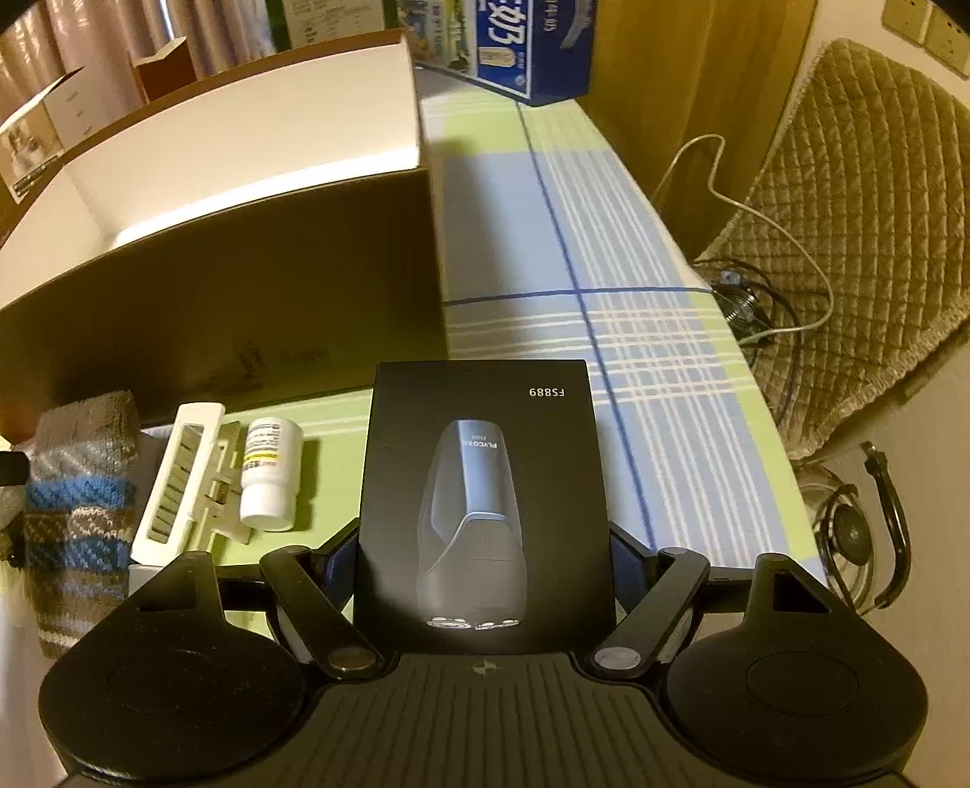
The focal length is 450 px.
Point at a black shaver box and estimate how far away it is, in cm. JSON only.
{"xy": [486, 531], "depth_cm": 11.6}
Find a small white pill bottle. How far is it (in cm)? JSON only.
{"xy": [274, 441], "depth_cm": 18.4}
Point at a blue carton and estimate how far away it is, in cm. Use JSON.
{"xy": [530, 50], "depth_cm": 32.8}
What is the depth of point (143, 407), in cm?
19.8
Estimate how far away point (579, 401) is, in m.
0.14
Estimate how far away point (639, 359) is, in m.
0.23
